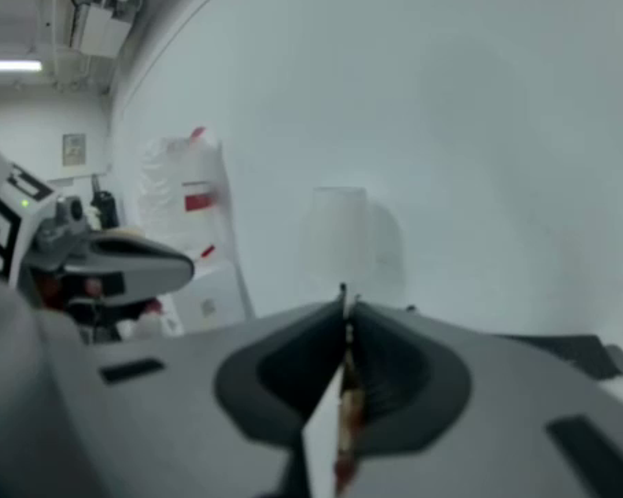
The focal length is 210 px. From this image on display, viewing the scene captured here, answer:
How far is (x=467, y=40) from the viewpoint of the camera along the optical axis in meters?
0.21

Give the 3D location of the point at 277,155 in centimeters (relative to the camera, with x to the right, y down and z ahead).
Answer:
(-10.9, -27.8, 58.7)

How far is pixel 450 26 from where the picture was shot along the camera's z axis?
0.684 feet

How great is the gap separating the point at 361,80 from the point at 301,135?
0.22m

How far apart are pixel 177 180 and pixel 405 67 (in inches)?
30.52

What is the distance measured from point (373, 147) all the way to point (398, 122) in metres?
0.08

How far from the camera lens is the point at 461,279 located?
1.316ft

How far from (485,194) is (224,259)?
0.92m

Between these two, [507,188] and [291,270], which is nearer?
[507,188]

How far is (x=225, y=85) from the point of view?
641mm

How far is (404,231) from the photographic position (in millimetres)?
443

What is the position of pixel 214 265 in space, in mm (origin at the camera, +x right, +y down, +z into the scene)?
(-386, 74, 825)

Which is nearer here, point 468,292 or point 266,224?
point 468,292

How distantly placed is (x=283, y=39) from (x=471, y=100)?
58.4 centimetres

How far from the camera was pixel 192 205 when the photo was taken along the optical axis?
70.4 centimetres

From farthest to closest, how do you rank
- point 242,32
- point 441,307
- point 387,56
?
point 242,32, point 441,307, point 387,56

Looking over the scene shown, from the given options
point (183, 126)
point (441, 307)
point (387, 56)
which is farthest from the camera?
point (183, 126)

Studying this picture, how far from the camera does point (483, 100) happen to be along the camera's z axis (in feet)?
0.81

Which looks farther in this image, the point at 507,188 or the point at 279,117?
the point at 279,117

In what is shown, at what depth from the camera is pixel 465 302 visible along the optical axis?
0.41m

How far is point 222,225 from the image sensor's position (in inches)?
33.92

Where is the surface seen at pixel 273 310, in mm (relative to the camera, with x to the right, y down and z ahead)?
(-151, 247, 842)

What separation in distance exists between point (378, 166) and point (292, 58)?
0.42 metres
